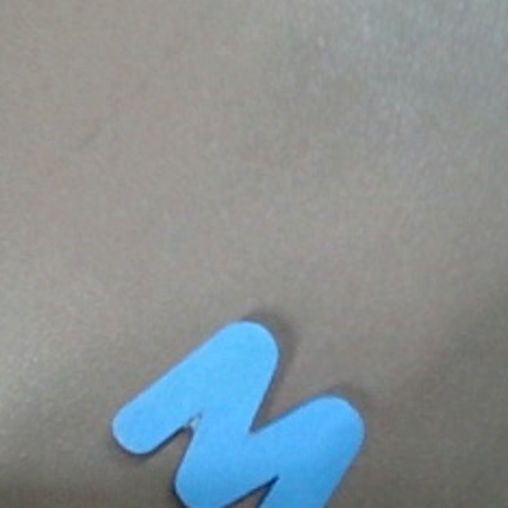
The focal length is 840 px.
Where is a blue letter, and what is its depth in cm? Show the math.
Location: (211, 396)
Opposite edges: (175, 368), (324, 507)
Apparent size = sqrt((324 - 175)^2 + (507 - 368)^2) = 204 px
True size: about 3.5 cm
Depth = focal length * true size / apparent size = 840 * 3.5 / 204 = 14.4 cm
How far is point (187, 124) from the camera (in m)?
0.155
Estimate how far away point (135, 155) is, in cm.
15.5
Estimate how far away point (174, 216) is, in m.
0.154
